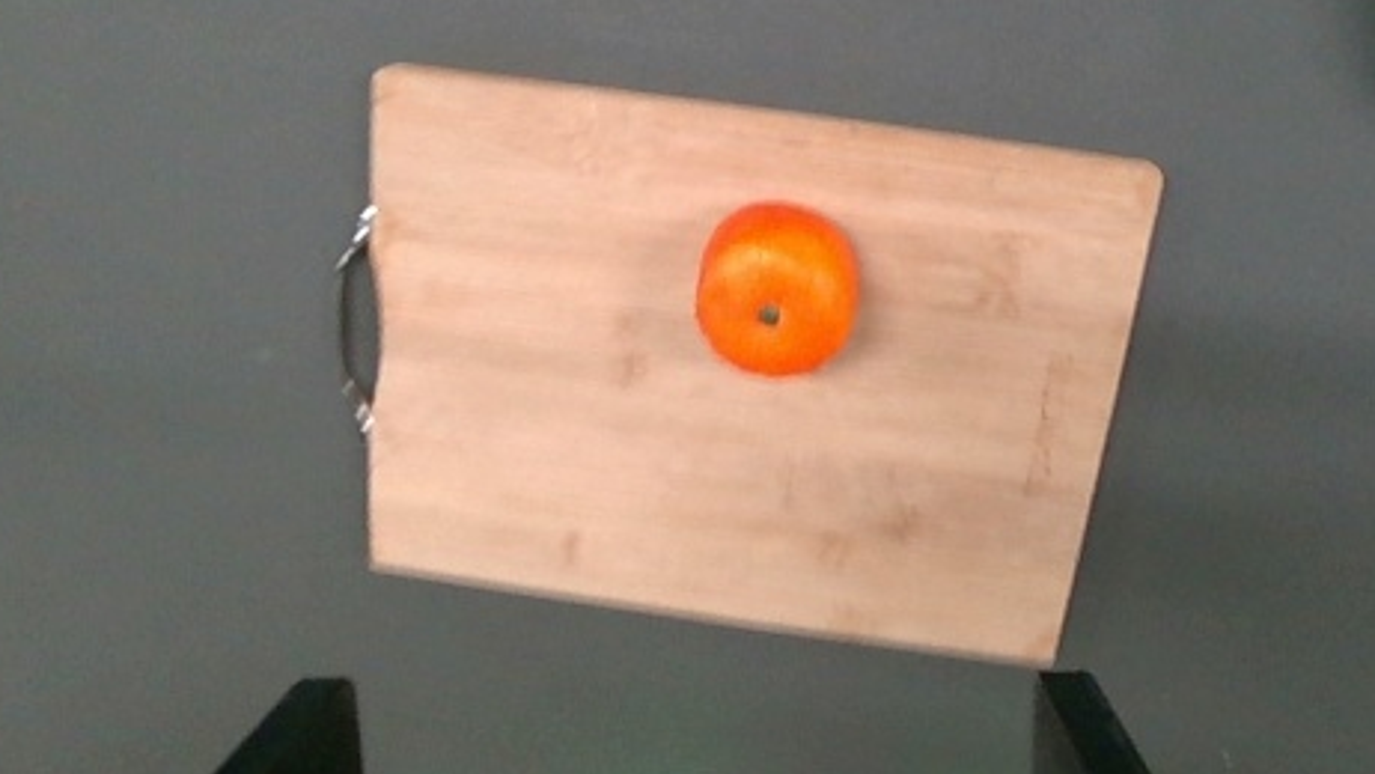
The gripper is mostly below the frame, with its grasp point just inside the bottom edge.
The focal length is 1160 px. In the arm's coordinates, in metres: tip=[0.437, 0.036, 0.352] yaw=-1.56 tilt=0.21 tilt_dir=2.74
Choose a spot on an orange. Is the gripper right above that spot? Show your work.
Orange: at (781, 263)
Going straight down, the gripper lands at: (810, 267)
Offset right in the image ≈ -0.011 m
Offset up in the image ≈ 0.002 m
Image right, in the arm's axes = (cos(yaw), sin(yaw)) = (cos(-1.56), sin(-1.56)) = (0.011, -1.000)
Image up, in the arm's axes = (-sin(yaw), cos(yaw)) = (1.000, 0.011)
Move = offset right · image right + offset up · image up = -0.011 · (0.011, -1.000) + 0.002 · (1.000, 0.011) = (0.002, 0.011) m
Target = tip + move = (0.437, 0.036) + (0.002, 0.011) = (0.439, 0.047) m
Distance to move = √(0.002² + 0.011²) = 0.011 m
Lined up (within 0.02 m)? 0.011 < 0.02, so yes
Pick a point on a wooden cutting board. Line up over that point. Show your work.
Wooden cutting board: at (563, 448)
Going straight down, the gripper lands at: (810, 267)
Offset right in the image ≈ -0.117 m
Offset up in the image ≈ -0.099 m
Image right, in the arm's axes = (cos(yaw), sin(yaw)) = (cos(-1.56), sin(-1.56)) = (0.011, -1.000)
Image up, in the arm's axes = (-sin(yaw), cos(yaw)) = (1.000, 0.011)
Move = offset right · image right + offset up · image up = -0.117 · (0.011, -1.000) + (-0.099) · (1.000, 0.011) = (-0.100, 0.116) m
Target = tip + move = (0.437, 0.036) + (-0.100, 0.116) = (0.337, 0.152) m
Distance to move = √((-0.100)² + 0.116²) = 0.153 m
Lined up to begin with (within 0.02 m)? 0.153 ≥ 0.02, so no
